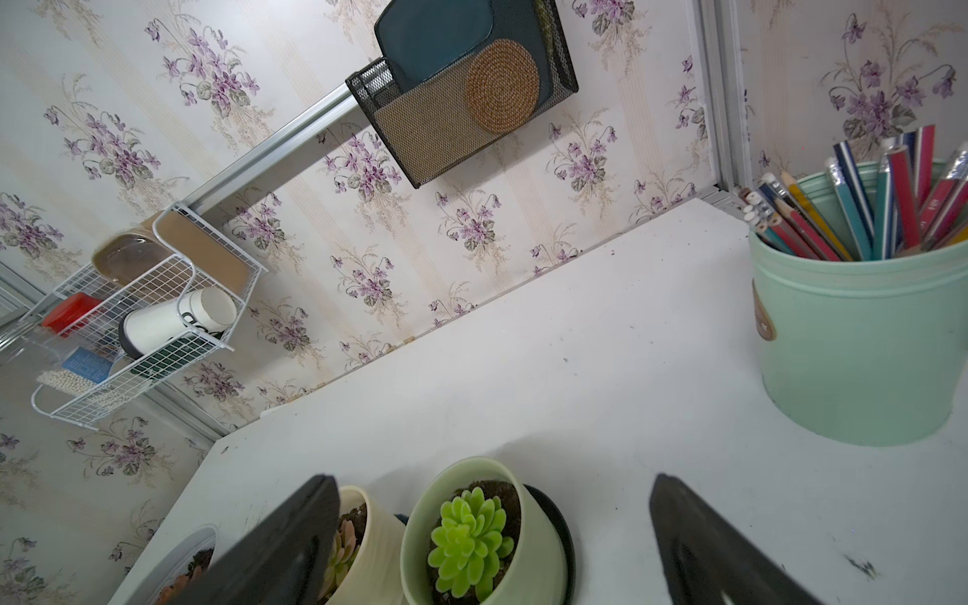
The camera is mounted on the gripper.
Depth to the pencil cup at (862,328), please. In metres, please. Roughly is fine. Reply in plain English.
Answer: From the viewpoint of this photo, the pencil cup at (862,328) is 0.20 m away.
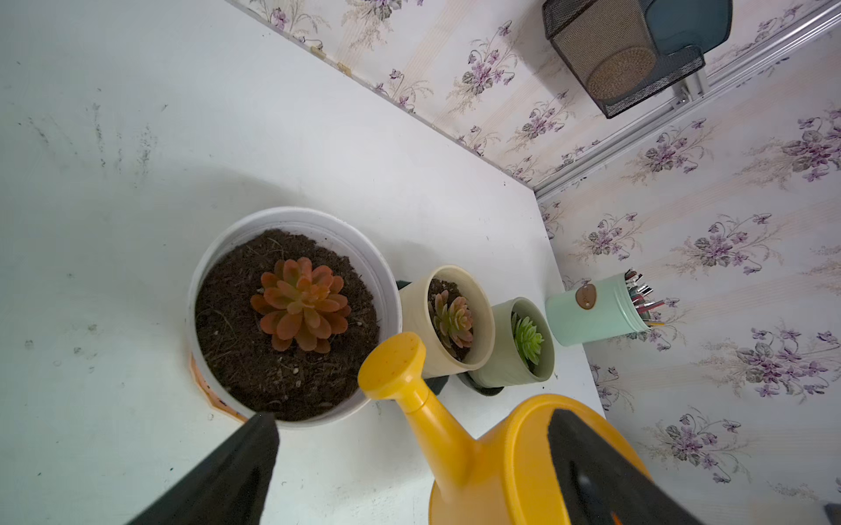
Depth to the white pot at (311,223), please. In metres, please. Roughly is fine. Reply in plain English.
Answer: From the viewpoint of this photo, the white pot at (311,223) is 0.22 m away.
